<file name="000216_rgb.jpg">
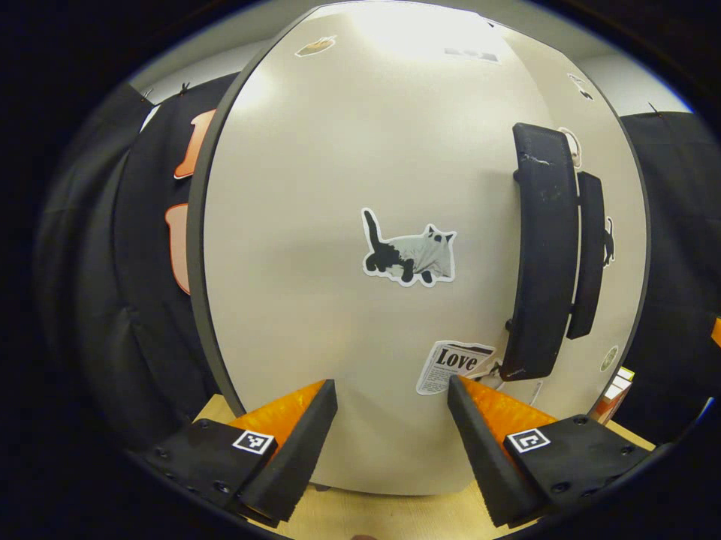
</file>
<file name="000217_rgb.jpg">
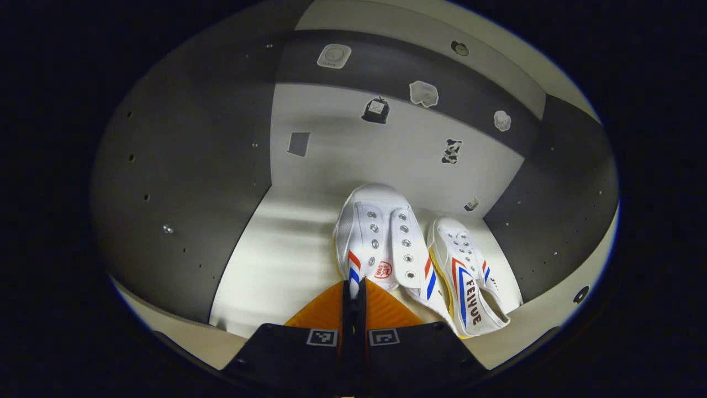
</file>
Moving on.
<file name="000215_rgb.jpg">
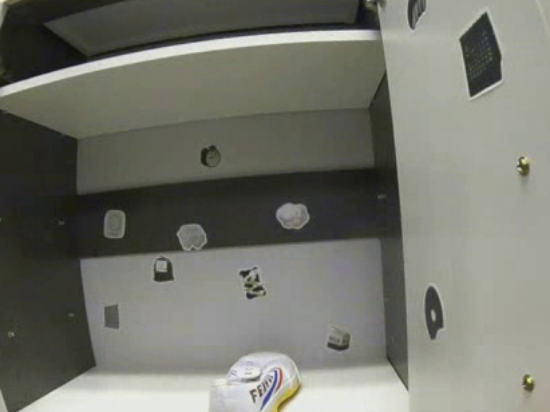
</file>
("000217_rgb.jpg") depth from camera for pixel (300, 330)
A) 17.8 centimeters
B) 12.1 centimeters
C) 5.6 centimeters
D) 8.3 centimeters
C
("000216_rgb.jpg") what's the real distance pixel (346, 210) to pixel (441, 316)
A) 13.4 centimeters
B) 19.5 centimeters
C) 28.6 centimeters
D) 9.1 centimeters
D
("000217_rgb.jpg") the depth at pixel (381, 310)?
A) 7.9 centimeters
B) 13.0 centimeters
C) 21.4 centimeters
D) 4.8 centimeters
A
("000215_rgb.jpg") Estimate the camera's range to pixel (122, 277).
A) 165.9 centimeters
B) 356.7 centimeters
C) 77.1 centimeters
C
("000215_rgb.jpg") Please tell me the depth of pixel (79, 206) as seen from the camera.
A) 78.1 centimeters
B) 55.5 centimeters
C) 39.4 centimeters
A
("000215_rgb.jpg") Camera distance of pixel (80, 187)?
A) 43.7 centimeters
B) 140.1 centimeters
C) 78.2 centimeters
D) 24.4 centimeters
C
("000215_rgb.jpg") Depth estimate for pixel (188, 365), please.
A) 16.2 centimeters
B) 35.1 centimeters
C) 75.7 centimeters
C
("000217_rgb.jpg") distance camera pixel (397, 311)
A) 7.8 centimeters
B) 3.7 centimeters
A
